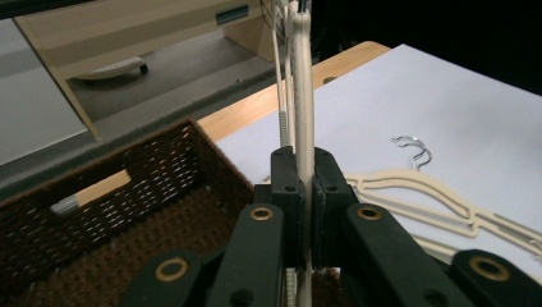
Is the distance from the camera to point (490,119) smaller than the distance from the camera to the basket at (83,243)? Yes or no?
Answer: No.
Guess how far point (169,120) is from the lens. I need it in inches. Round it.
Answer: 58 in.
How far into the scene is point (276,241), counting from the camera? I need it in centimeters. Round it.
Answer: 6 cm.
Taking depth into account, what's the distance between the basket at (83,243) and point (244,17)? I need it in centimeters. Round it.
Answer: 154 cm.
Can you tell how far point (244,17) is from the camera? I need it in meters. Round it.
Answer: 1.59 m.
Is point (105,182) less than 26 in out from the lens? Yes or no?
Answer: Yes.
